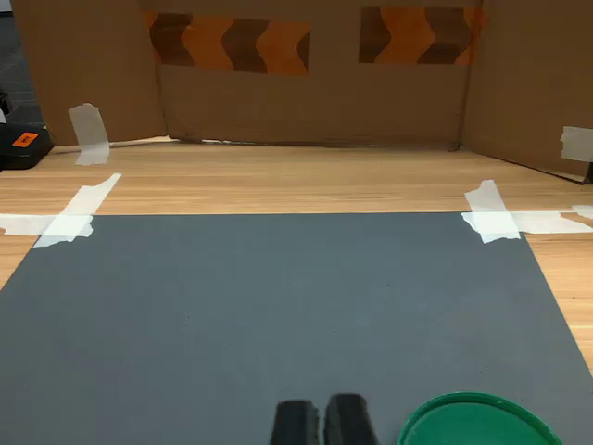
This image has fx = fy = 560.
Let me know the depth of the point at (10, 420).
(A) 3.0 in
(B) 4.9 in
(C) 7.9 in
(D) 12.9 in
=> D
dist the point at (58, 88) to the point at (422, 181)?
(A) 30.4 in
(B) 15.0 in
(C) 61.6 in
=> B
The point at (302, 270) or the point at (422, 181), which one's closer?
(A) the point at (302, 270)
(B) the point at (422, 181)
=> A
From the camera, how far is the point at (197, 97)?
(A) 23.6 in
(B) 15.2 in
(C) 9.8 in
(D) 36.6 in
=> A
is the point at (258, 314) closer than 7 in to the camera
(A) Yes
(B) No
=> B
